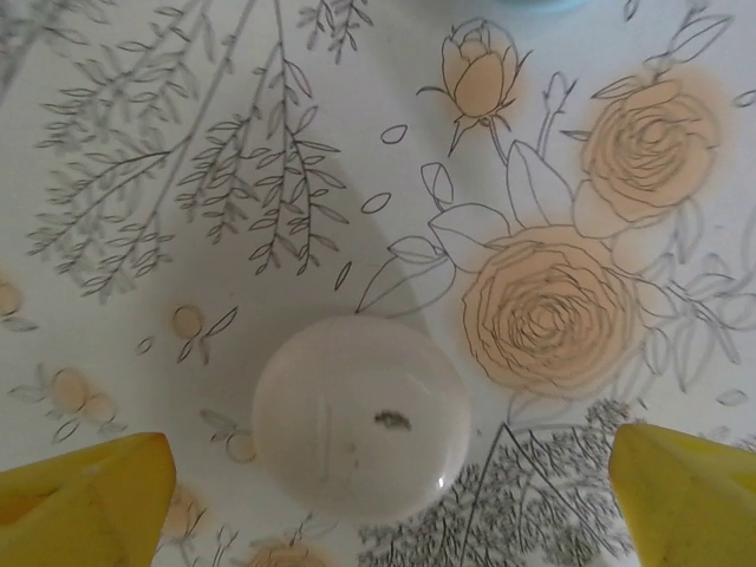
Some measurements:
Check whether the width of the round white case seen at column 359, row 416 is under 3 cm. no
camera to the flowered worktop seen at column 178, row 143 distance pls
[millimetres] roughly 108 mm
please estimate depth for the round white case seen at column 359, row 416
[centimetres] roughly 9.5 cm
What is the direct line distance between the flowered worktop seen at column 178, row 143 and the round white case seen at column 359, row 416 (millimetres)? roughly 76 mm
